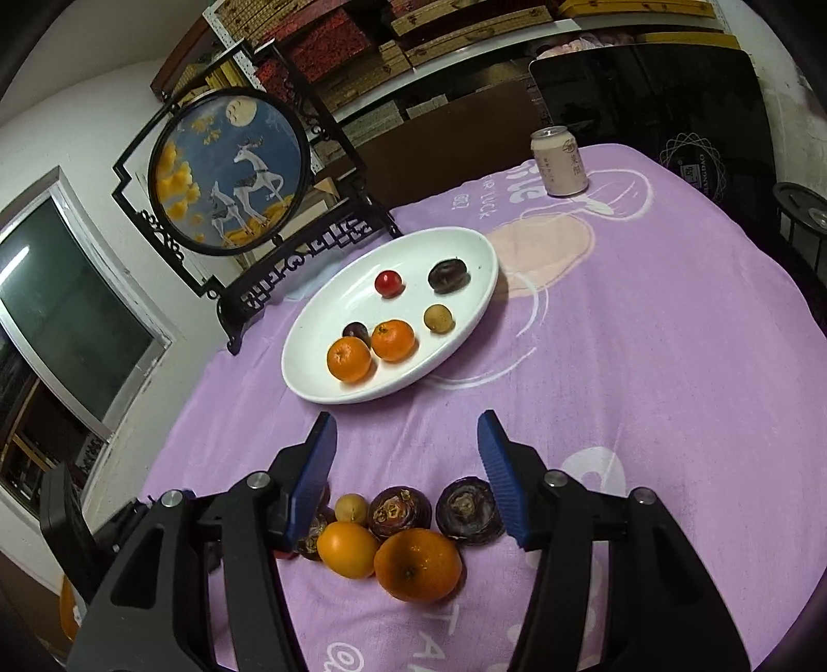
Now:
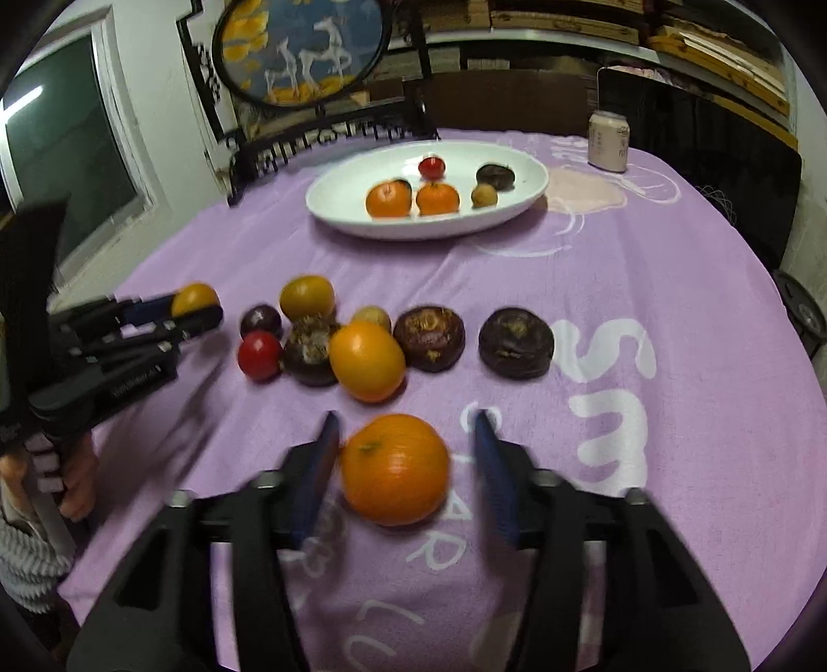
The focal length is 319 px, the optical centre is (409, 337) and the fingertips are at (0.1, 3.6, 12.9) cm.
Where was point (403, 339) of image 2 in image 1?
[374, 530]
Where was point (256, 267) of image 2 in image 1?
[261, 440]
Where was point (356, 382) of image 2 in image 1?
[342, 570]
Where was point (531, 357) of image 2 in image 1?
[479, 537]
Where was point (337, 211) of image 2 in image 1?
[310, 377]
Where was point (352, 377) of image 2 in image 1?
[338, 569]
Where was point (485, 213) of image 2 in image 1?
[438, 350]
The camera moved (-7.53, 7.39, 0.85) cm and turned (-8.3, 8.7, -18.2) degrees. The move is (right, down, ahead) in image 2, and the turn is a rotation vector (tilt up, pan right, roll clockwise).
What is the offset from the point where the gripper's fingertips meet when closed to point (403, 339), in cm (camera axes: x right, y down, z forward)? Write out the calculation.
Same point in image 1: (374, 530)
Lens distortion: too large to triangulate
Estimated depth ~ 16.8 cm
Right of the camera = (x - centre x) * depth / focal length = (403 - 409) * 16.8 / 319 = -0.3 cm
Down from the camera = (y - centre y) * depth / focal length = (339 - 337) * 16.8 / 319 = 0.1 cm
From the fingertips = (right, down, depth) - fingertips = (-0.3, 0.1, 16.8) - (0.1, 3.6, 12.9) = (-0.4, -3.5, 3.9) cm
Between the fingers? no
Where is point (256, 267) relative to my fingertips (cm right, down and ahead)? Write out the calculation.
Same point in image 1: (261, 440)
Lens distortion: too large to triangulate
Estimated depth ~ 28.2 cm
Right of the camera ~ -15.1 cm
Down from the camera ~ -6.9 cm
From the fingertips = (right, down, depth) - fingertips = (-15.1, -6.9, 28.2) - (0.1, 3.6, 12.9) = (-15.2, -10.5, 15.3) cm
Between the fingers? no
